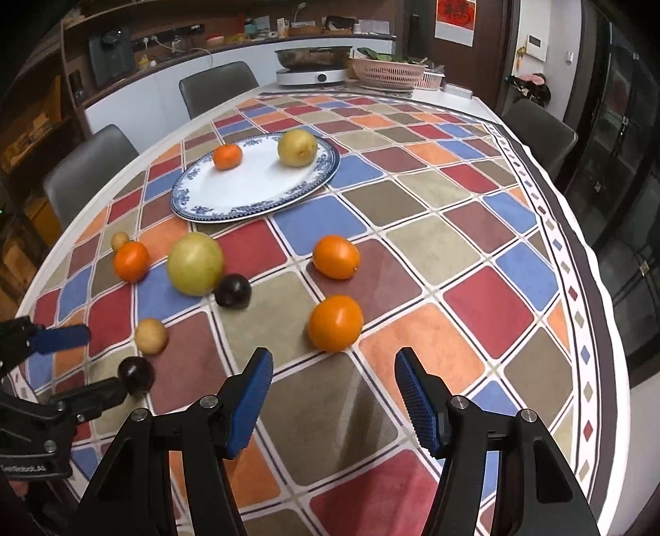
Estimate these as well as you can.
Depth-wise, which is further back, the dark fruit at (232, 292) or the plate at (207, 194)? The plate is more distant.
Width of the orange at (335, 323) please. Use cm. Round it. About 4 cm.
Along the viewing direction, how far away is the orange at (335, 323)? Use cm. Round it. It's roughly 14 cm from the lens.
